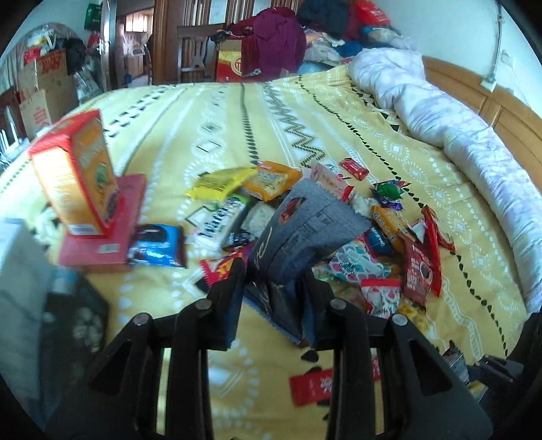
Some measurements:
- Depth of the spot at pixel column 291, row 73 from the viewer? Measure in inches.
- It's 49.0 inches away.
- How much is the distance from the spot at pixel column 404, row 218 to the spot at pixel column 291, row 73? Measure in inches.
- approx 54.5 inches
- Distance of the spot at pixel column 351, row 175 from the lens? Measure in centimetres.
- Somewhere near 40.2 centimetres.
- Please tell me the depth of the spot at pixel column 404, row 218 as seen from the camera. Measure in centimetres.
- 32.7 centimetres from the camera.
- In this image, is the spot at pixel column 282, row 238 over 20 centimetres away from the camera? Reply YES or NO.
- NO.
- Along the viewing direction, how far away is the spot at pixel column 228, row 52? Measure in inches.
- That's 45.1 inches.
